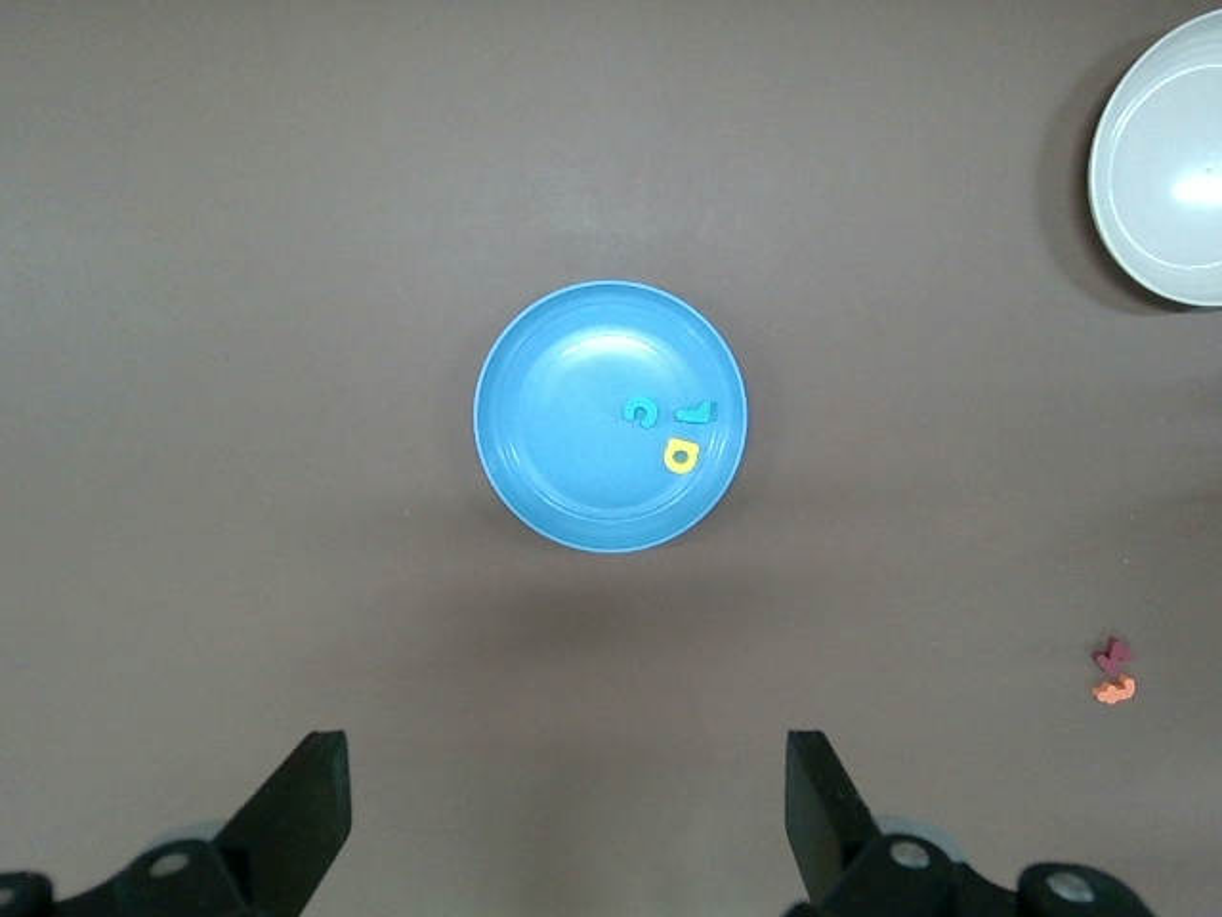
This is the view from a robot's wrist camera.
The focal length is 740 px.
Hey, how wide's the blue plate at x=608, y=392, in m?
roughly 0.199 m
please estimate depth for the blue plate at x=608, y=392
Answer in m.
roughly 0.552 m
